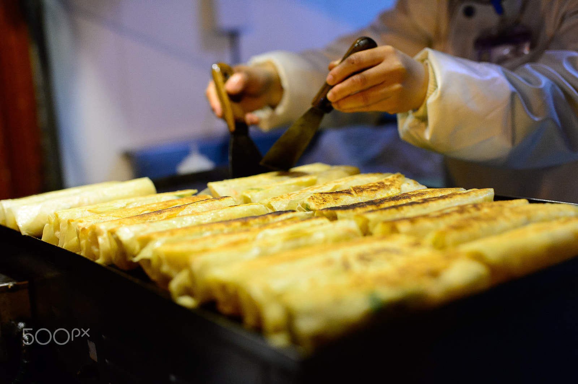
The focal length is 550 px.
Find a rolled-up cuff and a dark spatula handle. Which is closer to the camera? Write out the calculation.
Rolled-up cuff: pixel (292, 87), depth ≈ 85.2 cm
Dark spatula handle: pixel (326, 87), depth ≈ 64.6 cm
Comparison: 64.6 < 85.2
Closer: dark spatula handle
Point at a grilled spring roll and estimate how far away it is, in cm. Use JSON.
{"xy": [352, 276], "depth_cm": 36.0}
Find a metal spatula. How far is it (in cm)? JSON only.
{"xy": [307, 123], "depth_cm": 65.5}
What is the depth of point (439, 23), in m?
0.86
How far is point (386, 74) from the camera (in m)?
0.61
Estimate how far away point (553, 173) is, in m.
0.75
